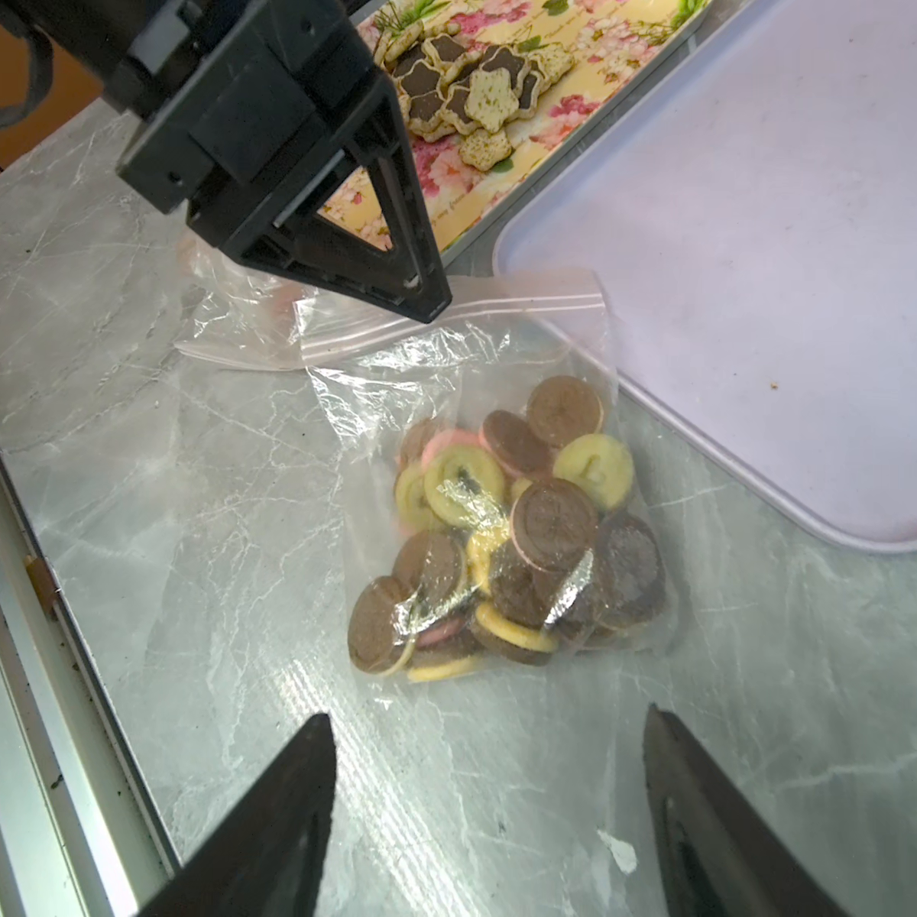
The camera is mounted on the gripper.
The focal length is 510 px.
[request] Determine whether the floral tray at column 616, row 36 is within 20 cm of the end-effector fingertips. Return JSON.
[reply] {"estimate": false}
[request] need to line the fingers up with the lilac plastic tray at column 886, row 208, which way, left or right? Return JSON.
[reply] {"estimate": "right"}
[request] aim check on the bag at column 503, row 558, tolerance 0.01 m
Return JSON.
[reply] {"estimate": false}
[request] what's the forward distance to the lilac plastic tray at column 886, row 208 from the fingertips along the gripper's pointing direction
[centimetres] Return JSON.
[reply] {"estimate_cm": 19.9}
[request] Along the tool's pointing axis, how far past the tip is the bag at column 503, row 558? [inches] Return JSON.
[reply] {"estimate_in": 3.2}
